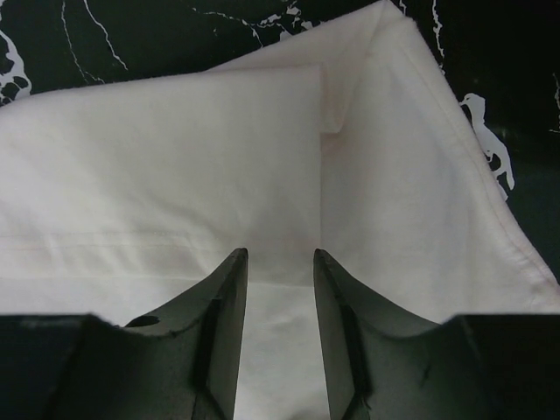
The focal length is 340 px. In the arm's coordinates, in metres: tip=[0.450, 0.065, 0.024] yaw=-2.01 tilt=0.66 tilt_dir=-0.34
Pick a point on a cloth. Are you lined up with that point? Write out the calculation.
Cloth: pixel (329, 140)
Where the gripper would land, going straight down: (280, 252)
Offset right in the picture: about 0.020 m
Offset up in the picture: about 0.050 m
Picture right, in the arm's axes = (cos(yaw), sin(yaw)) = (cos(-2.01), sin(-2.01)) = (-0.425, -0.905)
Picture up, in the arm's axes = (-sin(yaw), cos(yaw)) = (0.905, -0.425)
Move = offset right * picture right + offset up * picture up = 0.020 * (-0.425, -0.905) + 0.050 * (0.905, -0.425) = (0.037, -0.039) m
New position = tip + move = (0.450, 0.065) + (0.037, -0.039) = (0.487, 0.026) m
Length of the move = sqrt(0.037^2 + (-0.039)^2) = 0.054 m
Lined up (within 0.02 m)? 0.054 >= 0.02, so no
